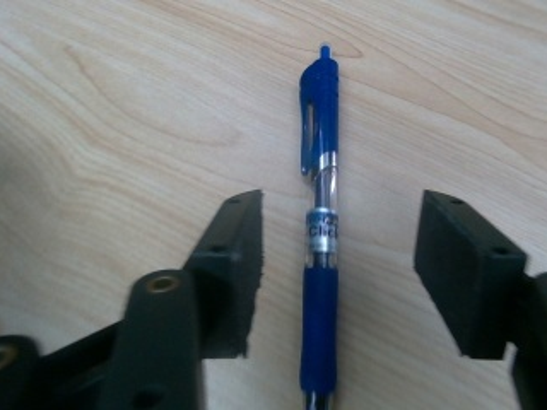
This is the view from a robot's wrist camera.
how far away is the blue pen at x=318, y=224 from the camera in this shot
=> 5.0 in.
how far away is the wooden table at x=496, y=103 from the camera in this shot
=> 5.8 in.
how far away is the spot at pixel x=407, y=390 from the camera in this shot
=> 4.6 in.
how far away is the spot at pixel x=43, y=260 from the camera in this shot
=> 5.7 in.
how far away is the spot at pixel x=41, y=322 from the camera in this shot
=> 5.4 in.
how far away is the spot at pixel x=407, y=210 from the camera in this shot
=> 5.4 in.
